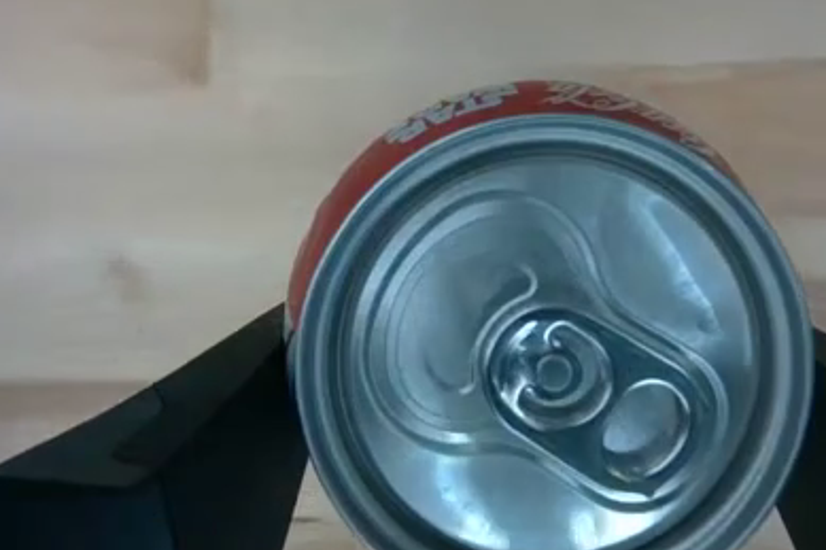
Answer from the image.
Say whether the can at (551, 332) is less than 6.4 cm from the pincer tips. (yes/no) yes
